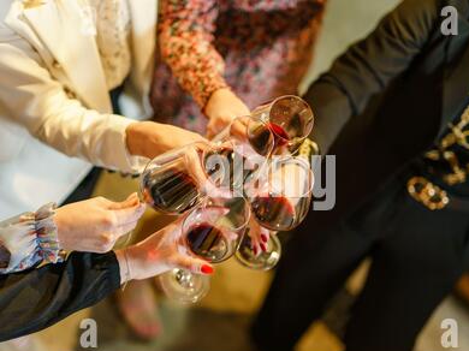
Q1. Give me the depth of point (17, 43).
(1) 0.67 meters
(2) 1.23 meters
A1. 2

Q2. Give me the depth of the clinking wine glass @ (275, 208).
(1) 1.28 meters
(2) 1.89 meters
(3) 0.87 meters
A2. 1

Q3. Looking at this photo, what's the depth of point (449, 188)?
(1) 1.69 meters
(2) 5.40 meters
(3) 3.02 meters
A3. 1

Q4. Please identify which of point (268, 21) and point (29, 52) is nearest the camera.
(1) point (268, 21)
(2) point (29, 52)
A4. 2

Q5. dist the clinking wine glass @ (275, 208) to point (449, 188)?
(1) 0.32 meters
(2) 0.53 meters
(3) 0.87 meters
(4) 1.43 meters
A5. 2

